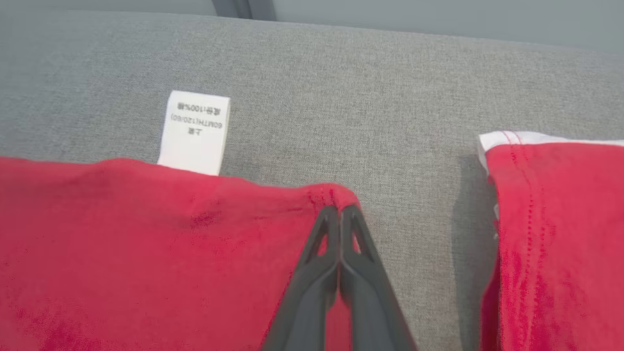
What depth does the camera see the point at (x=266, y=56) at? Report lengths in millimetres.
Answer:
I'd say 234mm.
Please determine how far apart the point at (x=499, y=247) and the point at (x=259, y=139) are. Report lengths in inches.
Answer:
5.6in
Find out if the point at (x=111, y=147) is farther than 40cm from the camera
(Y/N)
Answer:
N
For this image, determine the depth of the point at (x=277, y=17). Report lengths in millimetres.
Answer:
The depth is 600mm.
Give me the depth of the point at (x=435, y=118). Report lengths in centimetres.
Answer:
I'd say 19.8cm.
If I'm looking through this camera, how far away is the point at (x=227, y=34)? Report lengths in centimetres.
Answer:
25.0cm or so.
